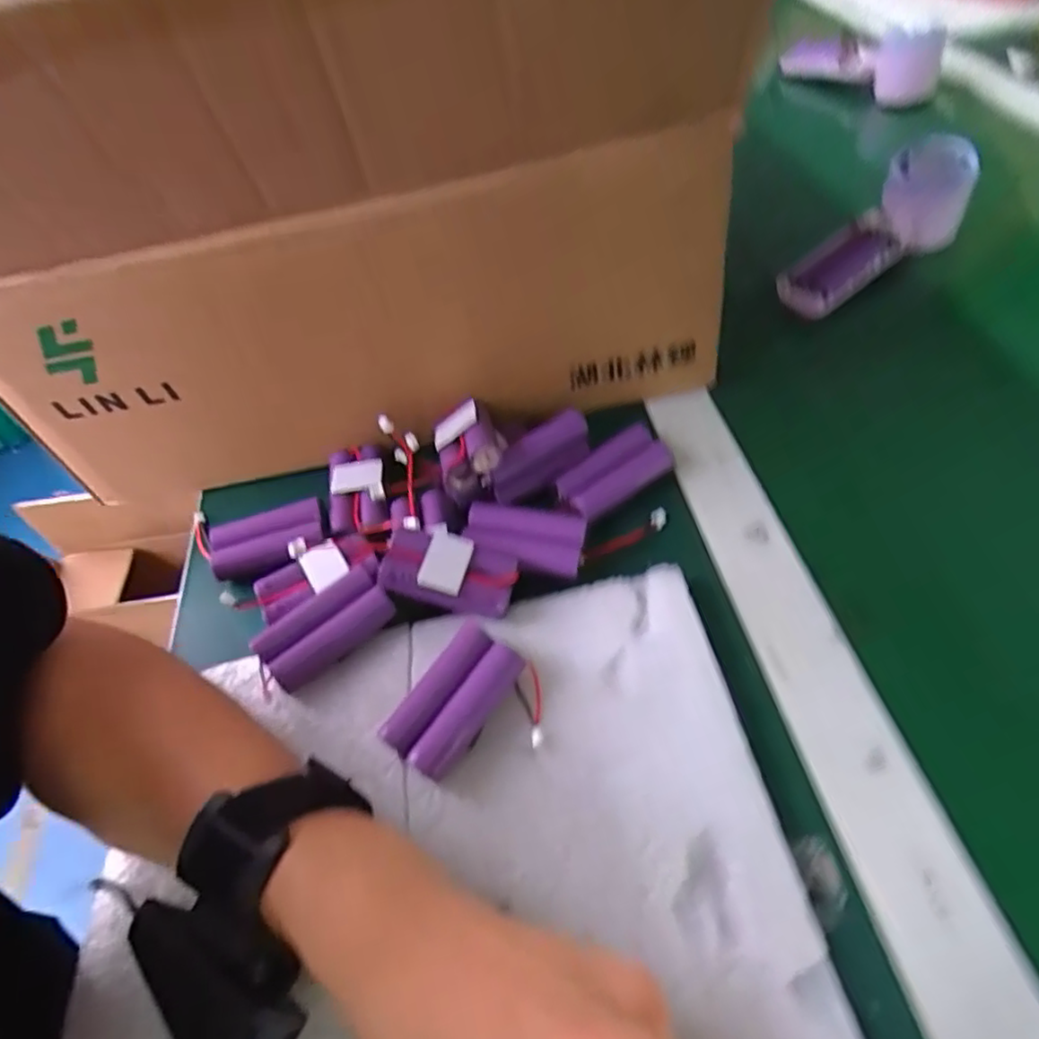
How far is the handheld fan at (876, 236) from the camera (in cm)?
49.2
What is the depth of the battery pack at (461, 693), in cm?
29.9
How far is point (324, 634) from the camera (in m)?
0.323
